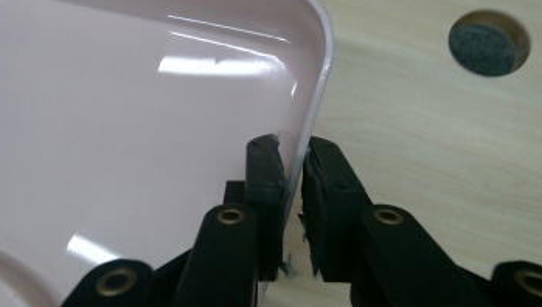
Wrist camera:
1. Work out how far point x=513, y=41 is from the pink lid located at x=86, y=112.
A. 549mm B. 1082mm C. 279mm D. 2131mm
C
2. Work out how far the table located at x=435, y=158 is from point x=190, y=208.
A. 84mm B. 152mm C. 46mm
B
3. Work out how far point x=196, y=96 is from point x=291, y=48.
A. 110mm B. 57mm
B
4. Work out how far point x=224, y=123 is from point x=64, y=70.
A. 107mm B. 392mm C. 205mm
A
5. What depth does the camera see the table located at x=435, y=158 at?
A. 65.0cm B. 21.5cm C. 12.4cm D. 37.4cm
B
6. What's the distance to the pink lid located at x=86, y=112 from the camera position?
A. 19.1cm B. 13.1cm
A
